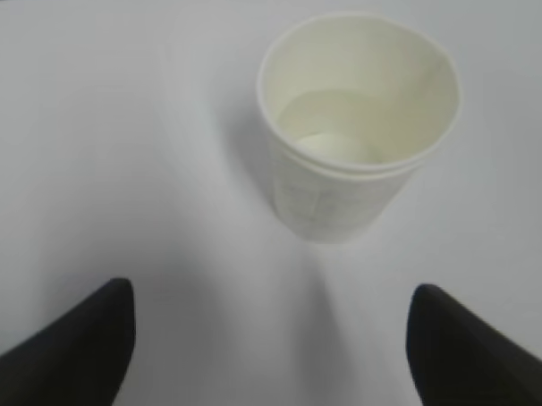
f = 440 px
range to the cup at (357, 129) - 221 millimetres
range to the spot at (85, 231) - 213 millimetres
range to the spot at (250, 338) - 190 millimetres
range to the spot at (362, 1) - 306 millimetres
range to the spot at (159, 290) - 199 millimetres
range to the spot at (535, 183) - 231 millimetres
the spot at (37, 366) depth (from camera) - 74 millimetres
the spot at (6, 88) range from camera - 257 millimetres
